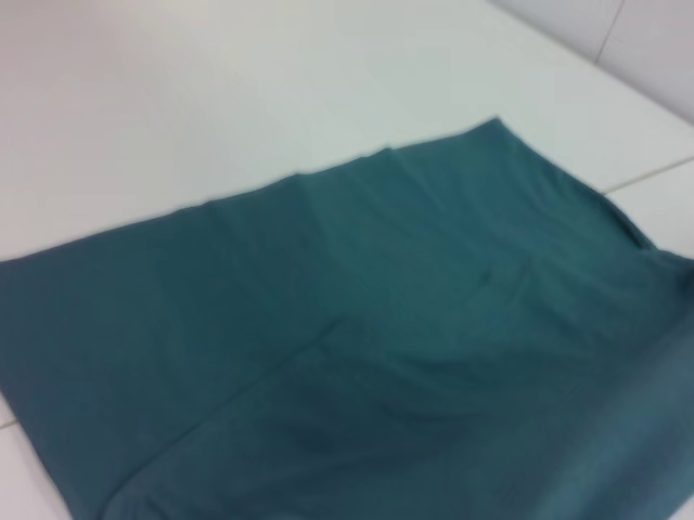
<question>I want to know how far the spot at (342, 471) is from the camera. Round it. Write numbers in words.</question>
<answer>Thirty-five centimetres.</answer>
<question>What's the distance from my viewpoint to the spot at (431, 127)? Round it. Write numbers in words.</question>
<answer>Sixty-six centimetres.</answer>
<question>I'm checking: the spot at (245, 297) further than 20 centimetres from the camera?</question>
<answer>Yes.</answer>
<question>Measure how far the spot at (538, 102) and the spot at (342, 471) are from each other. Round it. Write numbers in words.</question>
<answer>Fifty-five centimetres.</answer>
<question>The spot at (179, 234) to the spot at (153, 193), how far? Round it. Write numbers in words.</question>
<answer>Five centimetres.</answer>
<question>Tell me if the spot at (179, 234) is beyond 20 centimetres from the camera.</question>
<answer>Yes.</answer>
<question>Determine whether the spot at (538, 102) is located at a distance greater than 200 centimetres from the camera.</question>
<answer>No.</answer>
